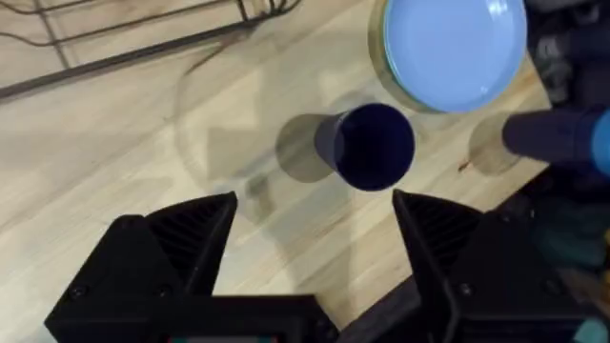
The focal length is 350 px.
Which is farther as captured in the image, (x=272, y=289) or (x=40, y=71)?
(x=272, y=289)

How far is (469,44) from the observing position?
16.45 inches

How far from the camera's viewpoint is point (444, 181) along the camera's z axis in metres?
0.444

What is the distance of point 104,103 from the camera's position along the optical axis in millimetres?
335

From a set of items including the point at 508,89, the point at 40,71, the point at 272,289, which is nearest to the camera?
the point at 40,71

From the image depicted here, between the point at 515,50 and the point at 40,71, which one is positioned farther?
the point at 515,50

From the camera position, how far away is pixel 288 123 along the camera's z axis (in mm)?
383

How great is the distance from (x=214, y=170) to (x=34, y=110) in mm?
170

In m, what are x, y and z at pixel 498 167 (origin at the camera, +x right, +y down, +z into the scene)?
(0.252, 0.001, 0.462)

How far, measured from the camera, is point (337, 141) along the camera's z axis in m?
0.403

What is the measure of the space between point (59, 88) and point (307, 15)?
9.94 inches

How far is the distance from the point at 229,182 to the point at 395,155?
175 millimetres

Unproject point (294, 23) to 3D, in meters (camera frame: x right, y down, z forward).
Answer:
(-0.016, -0.153, 0.373)

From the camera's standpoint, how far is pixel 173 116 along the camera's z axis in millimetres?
352

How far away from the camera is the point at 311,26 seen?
14.87 inches

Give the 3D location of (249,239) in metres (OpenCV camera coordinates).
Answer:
(-0.067, 0.082, 0.389)

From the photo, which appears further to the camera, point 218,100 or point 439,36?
point 439,36

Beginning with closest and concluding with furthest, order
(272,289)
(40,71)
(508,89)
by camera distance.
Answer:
(40,71)
(272,289)
(508,89)

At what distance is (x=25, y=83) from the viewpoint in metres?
0.310

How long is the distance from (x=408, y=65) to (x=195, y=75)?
0.233m

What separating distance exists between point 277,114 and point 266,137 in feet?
0.091

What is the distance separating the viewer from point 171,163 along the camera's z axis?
1.171 ft

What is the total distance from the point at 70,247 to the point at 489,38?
51.8 cm
